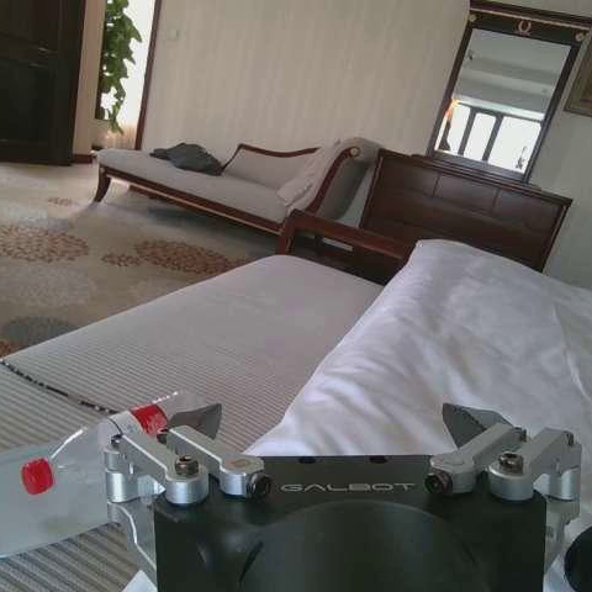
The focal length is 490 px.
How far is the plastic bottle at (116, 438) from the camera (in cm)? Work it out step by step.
Real size ≈ 20.2 cm
Endpoints: (29, 494), (188, 393)
Size in the image = √((188 − 29)² + (494 − 393)²) = 188 px
Distance from the camera = focal length × real size ÷ size in the image = 490 × 20.2 ÷ 188 = 52.6 cm
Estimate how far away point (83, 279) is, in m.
2.14
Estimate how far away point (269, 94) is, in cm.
364.4
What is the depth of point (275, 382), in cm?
83.4
